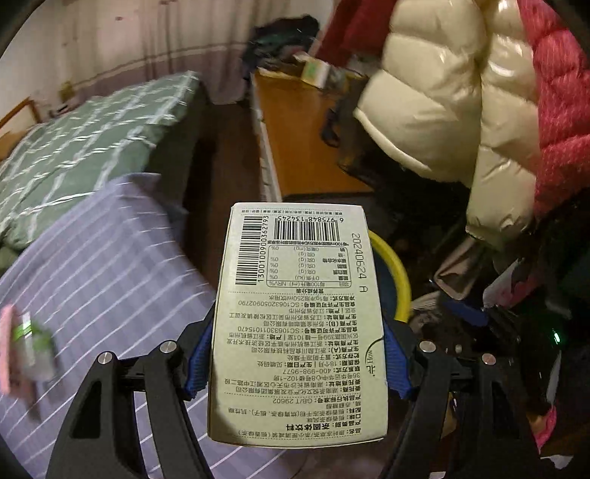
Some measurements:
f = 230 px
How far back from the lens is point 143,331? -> roughly 183 millimetres
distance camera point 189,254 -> roughly 1142 millimetres
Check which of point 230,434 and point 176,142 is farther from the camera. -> point 176,142
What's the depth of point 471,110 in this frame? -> roughly 203 millimetres
